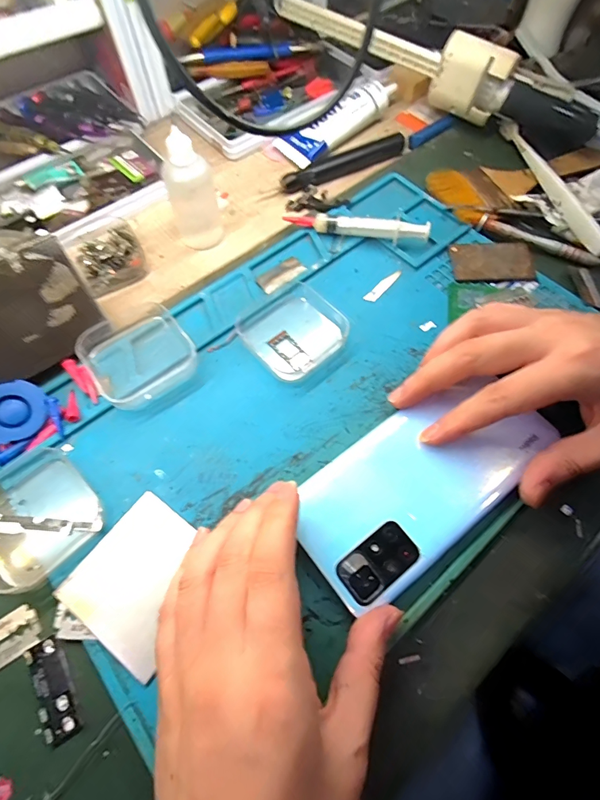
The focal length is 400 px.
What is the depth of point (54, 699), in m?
0.191
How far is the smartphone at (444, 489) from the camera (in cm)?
23.5
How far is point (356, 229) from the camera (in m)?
0.309
